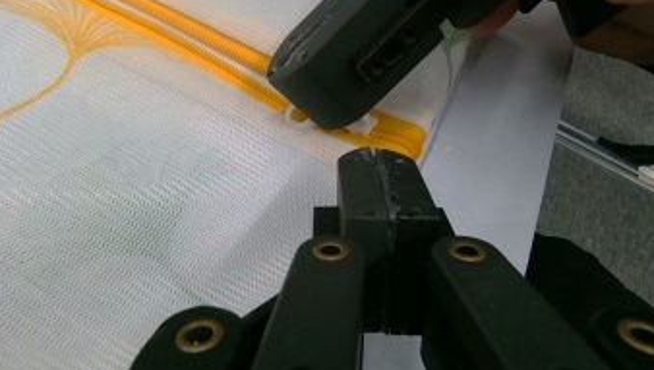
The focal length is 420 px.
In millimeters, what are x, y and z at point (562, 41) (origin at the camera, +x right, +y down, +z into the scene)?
(93, -57, 163)

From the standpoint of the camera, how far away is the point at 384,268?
7.5 cm

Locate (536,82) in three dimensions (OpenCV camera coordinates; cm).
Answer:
(7.6, -3.7, 15.0)

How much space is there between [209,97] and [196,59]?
1.5cm

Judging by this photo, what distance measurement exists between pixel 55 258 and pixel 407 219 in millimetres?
74

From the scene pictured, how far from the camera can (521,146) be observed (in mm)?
134

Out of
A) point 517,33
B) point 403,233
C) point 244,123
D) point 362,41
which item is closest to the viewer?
point 403,233

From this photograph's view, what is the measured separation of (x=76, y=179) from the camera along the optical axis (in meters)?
0.099

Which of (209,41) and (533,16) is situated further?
(533,16)

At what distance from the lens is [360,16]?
9.2 centimetres

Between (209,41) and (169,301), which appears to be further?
(209,41)

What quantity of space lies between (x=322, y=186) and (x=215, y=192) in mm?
27

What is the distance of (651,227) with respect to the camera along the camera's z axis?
3.210 feet

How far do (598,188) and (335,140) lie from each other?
110.2cm

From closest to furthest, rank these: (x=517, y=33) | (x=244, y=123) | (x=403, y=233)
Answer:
(x=403, y=233) → (x=244, y=123) → (x=517, y=33)

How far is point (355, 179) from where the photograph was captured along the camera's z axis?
0.282 feet

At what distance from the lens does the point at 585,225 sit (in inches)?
37.31

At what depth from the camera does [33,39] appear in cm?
11.4

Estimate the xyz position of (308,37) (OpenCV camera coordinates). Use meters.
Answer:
(-0.005, -0.036, 0.103)

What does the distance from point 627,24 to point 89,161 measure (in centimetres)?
15.3

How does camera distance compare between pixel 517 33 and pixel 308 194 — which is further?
pixel 517 33

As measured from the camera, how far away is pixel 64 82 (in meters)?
0.110

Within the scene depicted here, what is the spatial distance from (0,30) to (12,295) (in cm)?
7.4
